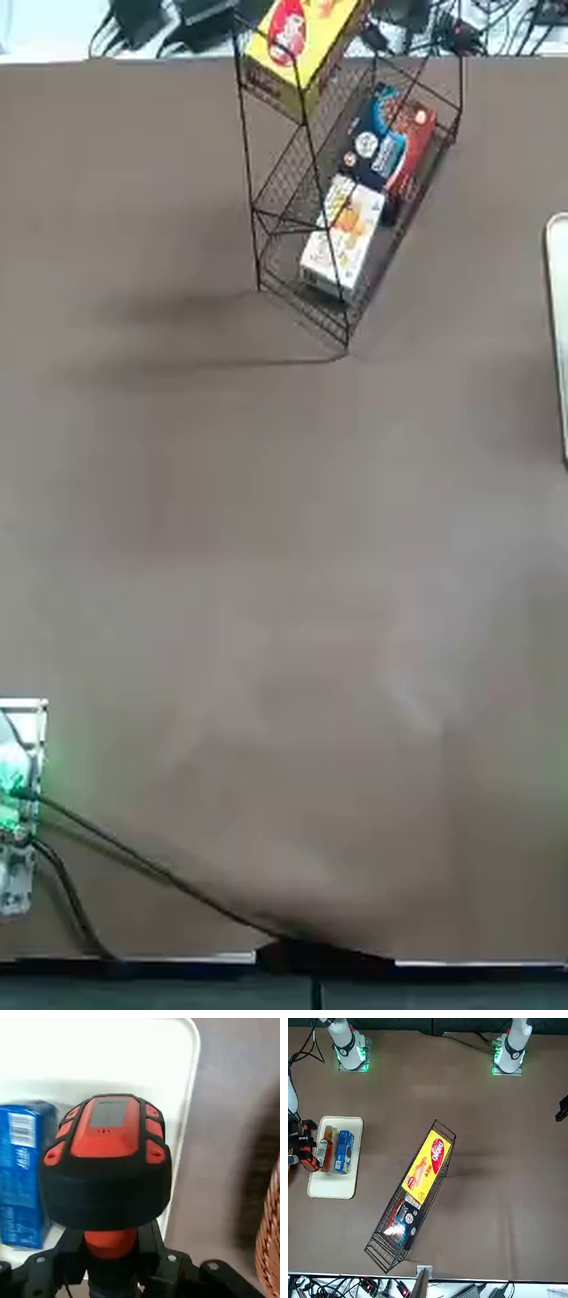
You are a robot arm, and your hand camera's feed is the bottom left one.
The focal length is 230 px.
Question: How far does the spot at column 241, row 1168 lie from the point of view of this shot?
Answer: approx. 0.292 m

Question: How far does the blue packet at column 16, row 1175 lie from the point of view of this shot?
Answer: approx. 0.240 m

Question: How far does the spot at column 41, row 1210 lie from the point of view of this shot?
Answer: approx. 0.263 m

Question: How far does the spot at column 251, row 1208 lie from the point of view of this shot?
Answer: approx. 0.310 m

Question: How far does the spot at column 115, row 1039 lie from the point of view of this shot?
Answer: approx. 0.245 m

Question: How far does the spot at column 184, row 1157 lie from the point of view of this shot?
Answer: approx. 0.289 m

